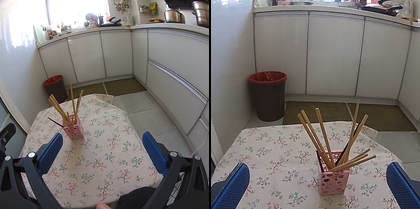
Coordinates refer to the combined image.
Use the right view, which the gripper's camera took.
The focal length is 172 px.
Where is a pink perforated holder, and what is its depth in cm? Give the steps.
Position in the image: (335, 181)
Edges: (318, 173), (351, 172)
Size in pixels = √((351 − 318)² + (173 − 172)²) = 33 px
Real size ≈ 7.6 cm
Depth = focal length × real size ÷ size in pixels = 172 × 7.6 ÷ 33 = 39.6 cm
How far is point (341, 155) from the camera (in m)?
0.43
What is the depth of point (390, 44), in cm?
116.7
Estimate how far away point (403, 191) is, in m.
0.09
